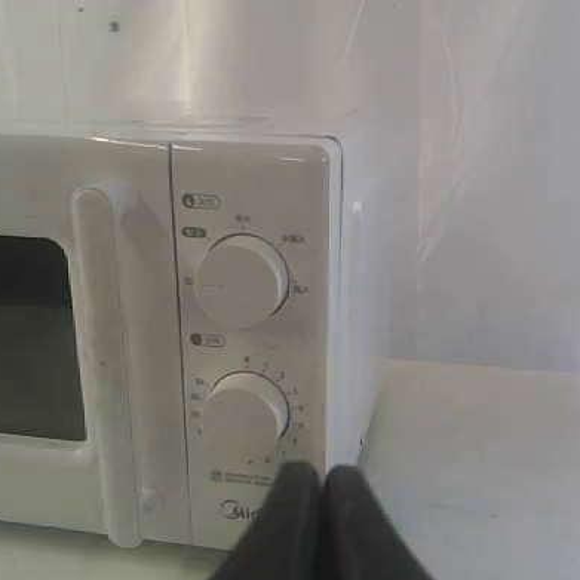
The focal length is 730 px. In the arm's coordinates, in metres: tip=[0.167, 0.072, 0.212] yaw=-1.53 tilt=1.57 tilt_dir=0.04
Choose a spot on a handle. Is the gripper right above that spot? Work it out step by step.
Handle: at (116, 373)
Where the gripper would land: below the image
Gap right in the image ≈ -0.106 m
Gap up in the image ≈ 0.249 m
Image right, in the arm's axes = (cos(yaw), sin(yaw)) = (cos(-1.53), sin(-1.53)) = (0.041, -0.999)
Image up, in the arm's axes = (-sin(yaw), cos(yaw)) = (0.999, 0.041)
Move = gap right * image right + gap up * image up = -0.106 * (0.041, -0.999) + 0.249 * (0.999, 0.041) = (0.244, 0.116) m
New position = tip + move = (0.167, 0.072) + (0.244, 0.116) = (0.411, 0.188) m
Length of the move = sqrt(0.244^2 + 0.116^2) = 0.270 m
Lined up (within 0.02 m)? 0.270 >= 0.02, so no
